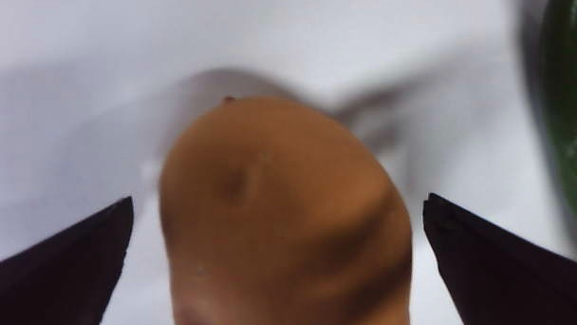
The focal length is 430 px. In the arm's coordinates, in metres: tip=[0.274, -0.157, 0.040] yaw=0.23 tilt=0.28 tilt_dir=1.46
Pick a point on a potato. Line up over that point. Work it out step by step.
Potato: pixel (287, 224)
Spot straight below the gripper: (280, 210)
Error right in the picture ≈ -0.003 m
Error up in the picture ≈ 0.010 m, ignoring height (the point only appears below the landing spot because of the viewpoint)
Picture right, in the arm's axes = (cos(yaw), sin(yaw)) = (cos(0.23), sin(0.23)) = (0.974, 0.228)
Picture up, in the arm's axes = (-sin(yaw), cos(yaw)) = (-0.228, 0.974)
Move = error right × picture right + error up × picture up = -0.003 × (0.974, 0.228) + 0.010 × (-0.228, 0.974) = (-0.005, 0.009) m
Goal = tip + move = (0.274, -0.157) + (-0.005, 0.009) = (0.269, -0.148) m
Length of the move = √((-0.005)² + 0.009²) = 0.010 m
Lined up before moving (within 0.02 m)? 0.010 < 0.02, so yes
